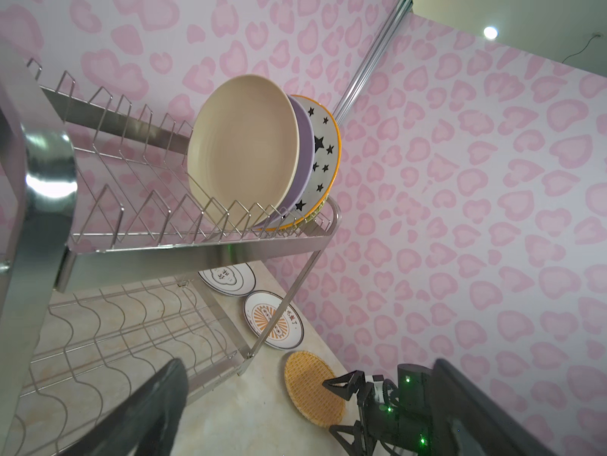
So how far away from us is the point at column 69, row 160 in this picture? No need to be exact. 14 centimeters
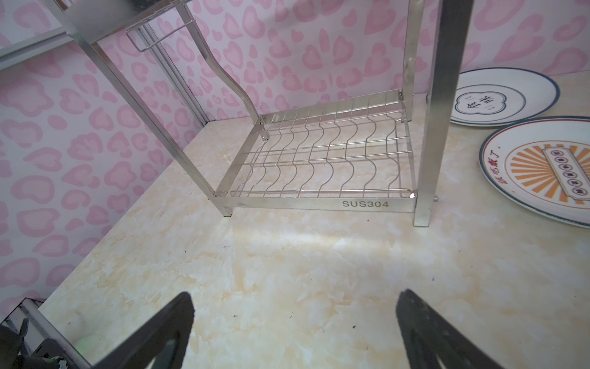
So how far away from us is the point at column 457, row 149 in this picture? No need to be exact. 38 centimeters
